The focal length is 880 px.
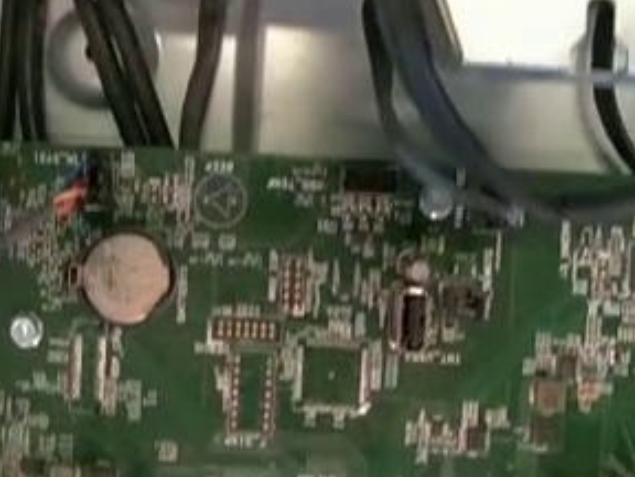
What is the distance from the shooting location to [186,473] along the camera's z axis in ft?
0.674

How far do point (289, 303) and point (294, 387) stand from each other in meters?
0.020

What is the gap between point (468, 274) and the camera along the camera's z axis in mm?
207

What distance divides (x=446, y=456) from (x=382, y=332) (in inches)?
1.28

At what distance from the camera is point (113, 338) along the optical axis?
204mm

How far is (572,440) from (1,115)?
15.8 centimetres

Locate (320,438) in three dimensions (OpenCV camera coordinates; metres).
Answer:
(0.001, 0.047, 0.207)

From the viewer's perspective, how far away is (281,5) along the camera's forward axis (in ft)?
0.715

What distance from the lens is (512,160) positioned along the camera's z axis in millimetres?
220

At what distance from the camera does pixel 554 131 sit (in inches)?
8.70

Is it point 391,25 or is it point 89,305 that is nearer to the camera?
point 391,25

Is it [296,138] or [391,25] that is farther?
[296,138]

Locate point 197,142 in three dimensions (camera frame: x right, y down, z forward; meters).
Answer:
(-0.030, -0.024, 0.215)

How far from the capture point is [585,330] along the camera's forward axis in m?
0.209

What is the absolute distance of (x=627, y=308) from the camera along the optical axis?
8.23 inches

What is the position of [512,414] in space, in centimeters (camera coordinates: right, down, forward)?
(4.5, 4.1, 20.8)

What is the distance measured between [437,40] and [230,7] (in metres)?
0.099

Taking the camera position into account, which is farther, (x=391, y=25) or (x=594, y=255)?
(x=594, y=255)

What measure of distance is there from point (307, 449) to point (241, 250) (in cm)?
4.9

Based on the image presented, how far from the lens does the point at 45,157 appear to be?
20.2cm

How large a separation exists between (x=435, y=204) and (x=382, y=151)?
2.3 centimetres
